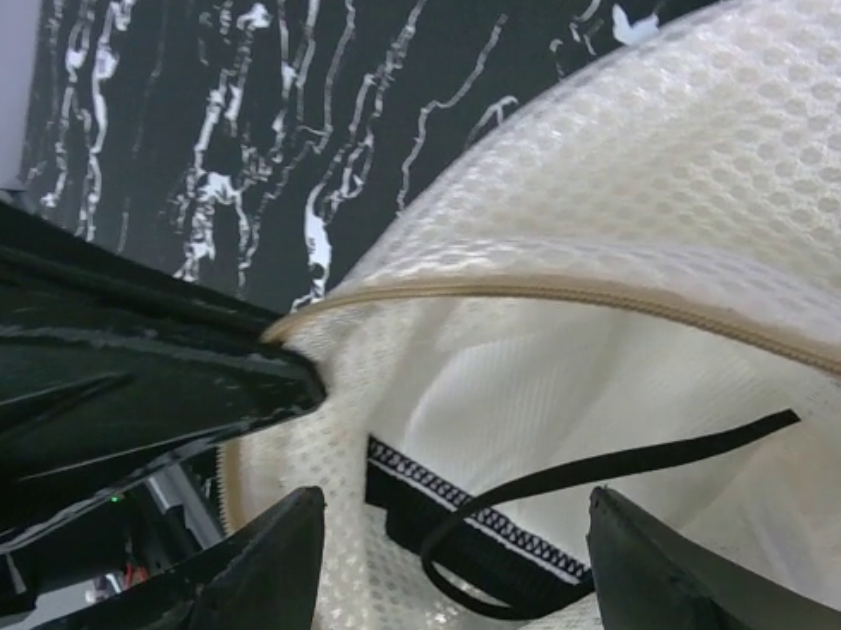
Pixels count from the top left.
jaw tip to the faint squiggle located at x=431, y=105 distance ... 15 cm
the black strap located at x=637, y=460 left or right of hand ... right
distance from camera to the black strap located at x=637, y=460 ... 16 cm
